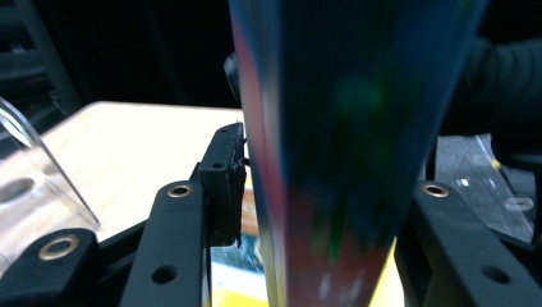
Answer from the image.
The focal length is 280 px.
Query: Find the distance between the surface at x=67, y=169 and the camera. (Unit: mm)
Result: 403 millimetres.
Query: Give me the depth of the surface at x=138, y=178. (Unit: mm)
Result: 375 millimetres.
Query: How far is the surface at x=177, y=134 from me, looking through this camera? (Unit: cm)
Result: 45.6 centimetres.
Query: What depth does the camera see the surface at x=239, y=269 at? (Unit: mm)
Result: 223 millimetres.
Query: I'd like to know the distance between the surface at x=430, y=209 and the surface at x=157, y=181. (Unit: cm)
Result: 35.7 centimetres.
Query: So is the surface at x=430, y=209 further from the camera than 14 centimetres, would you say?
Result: Nope.
